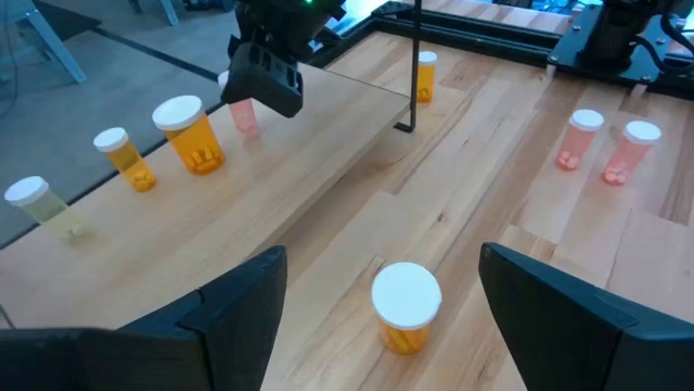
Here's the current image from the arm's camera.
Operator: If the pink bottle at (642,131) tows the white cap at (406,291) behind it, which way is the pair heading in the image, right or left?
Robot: right
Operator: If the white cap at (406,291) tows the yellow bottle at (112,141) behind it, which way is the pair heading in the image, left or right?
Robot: right
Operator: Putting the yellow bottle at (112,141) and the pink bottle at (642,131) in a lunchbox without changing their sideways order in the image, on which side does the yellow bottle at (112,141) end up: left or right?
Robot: left
